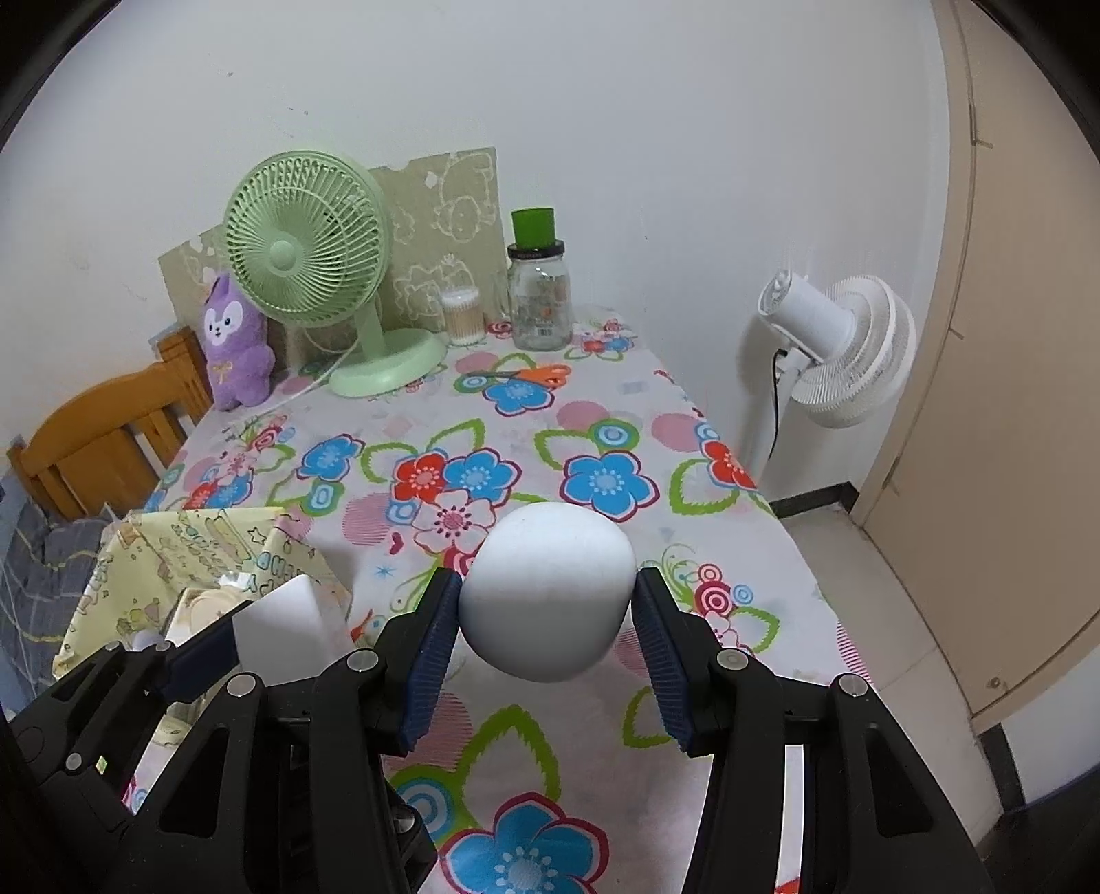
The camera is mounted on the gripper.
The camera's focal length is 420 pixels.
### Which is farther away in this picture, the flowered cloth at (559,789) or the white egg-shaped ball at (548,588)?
flowered cloth

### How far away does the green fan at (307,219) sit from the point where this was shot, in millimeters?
312

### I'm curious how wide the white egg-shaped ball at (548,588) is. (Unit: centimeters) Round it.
4

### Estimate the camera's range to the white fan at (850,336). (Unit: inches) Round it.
21

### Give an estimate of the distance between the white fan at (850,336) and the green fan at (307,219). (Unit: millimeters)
751

